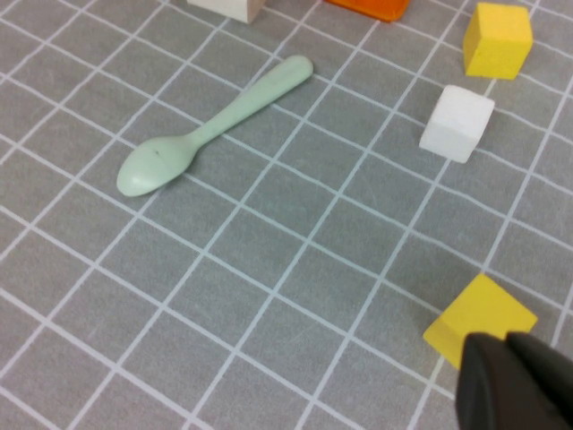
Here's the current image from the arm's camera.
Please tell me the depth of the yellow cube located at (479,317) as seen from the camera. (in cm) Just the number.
27

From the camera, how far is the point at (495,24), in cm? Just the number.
36

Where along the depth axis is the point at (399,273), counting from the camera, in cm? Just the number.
31

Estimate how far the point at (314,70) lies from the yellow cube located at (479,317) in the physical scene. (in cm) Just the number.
21

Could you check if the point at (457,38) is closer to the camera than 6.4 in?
nope

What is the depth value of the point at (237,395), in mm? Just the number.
279

